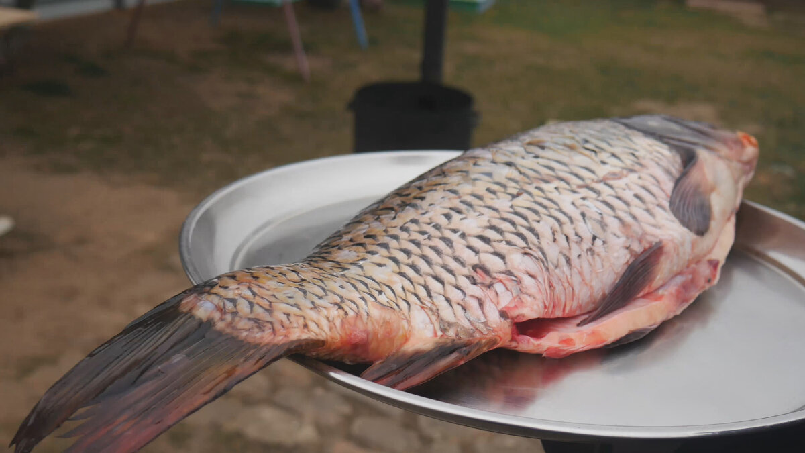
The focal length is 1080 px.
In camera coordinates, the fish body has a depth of 601 millimetres.
